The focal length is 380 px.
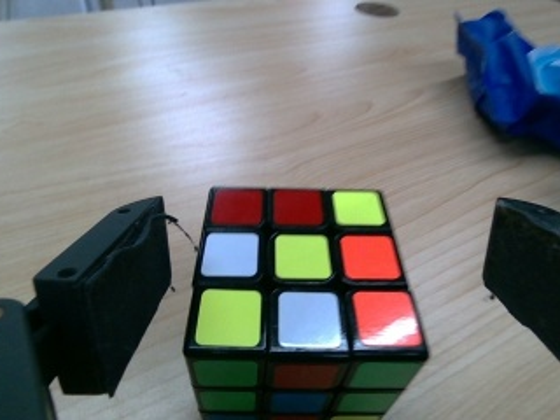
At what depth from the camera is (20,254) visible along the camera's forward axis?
0.551 feet

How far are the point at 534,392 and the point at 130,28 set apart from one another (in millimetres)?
389

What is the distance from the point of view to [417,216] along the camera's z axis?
0.194 metres

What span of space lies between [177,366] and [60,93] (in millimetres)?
218

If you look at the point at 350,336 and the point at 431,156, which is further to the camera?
the point at 431,156

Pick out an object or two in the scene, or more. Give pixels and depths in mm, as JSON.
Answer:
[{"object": "scrambled colour cube", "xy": [303, 280], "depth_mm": 95}]

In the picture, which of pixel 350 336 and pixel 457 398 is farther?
pixel 457 398

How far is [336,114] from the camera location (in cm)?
25.8

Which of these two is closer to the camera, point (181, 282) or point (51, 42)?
point (181, 282)

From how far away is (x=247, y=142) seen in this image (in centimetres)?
23.2

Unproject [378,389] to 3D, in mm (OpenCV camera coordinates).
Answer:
(25, 45, 95)

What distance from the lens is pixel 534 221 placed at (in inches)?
2.78

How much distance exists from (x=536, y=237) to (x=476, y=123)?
21.8 centimetres

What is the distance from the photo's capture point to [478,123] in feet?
0.848

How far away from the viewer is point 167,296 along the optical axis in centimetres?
15.6

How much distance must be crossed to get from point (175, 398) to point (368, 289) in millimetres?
81

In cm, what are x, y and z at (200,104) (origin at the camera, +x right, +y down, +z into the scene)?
(-5.4, -7.2, 26.0)

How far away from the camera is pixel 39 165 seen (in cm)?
20.9
